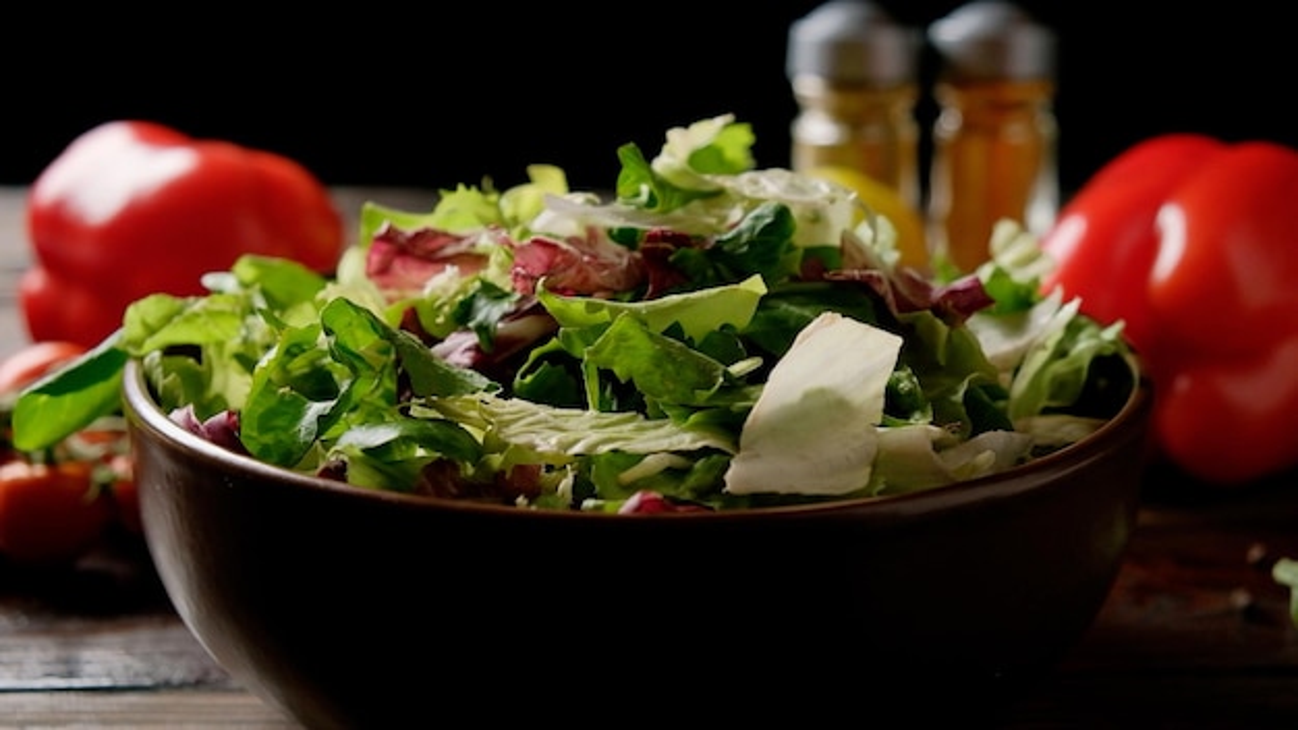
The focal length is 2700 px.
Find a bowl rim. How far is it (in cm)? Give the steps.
Position in the image: (903, 500)
Endpoints: (131, 426), (1126, 434)
Span in the image = √((1126 − 131)² + (434 − 426)²) = 995 px
Physical span ≈ 19.9 cm
Depth = focal length × physical span ÷ span in the image = 2700 × 19.9 ÷ 995 = 54.0 cm
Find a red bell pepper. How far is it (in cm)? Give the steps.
Position in the image: (160, 225)
Endpoints: (32, 249), (322, 187)
Span in the image = √((322 − 32)² + (249 − 187)²) = 297 px
Physical span ≈ 10.2 cm
Depth = focal length × physical span ÷ span in the image = 2700 × 10.2 ÷ 297 = 92.7 cm
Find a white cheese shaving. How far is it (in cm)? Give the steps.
Position in the image: (817, 413)
Endpoints: (768, 492), (871, 326)
Span in the image = √((871 − 768)² + (492 − 326)²) = 195 px
Physical span ≈ 3.8 cm
Depth = focal length × physical span ÷ span in the image = 2700 × 3.8 ÷ 195 = 52.6 cm
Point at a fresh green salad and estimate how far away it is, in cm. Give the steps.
Position in the image: (618, 349)
Endpoints: (21, 399), (1124, 349)
Span in the image = √((1124 − 21)² + (399 − 349)²) = 1104 px
Physical span ≈ 23.7 cm
Depth = focal length × physical span ÷ span in the image = 2700 × 23.7 ÷ 1104 = 58.0 cm
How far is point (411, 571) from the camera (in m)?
0.505
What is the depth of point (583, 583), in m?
0.500
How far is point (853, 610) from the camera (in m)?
0.512
